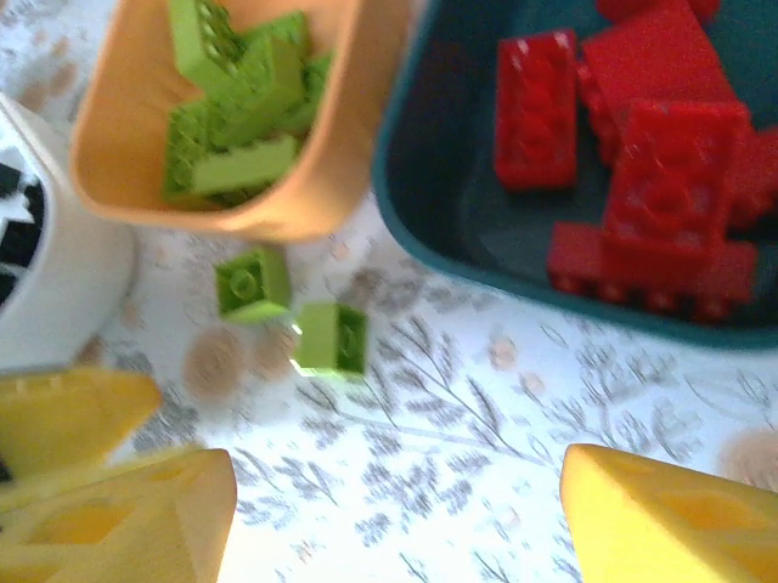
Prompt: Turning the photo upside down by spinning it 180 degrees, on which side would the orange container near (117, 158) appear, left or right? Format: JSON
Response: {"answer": "right"}

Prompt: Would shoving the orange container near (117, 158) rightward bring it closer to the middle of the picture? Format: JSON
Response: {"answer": "yes"}

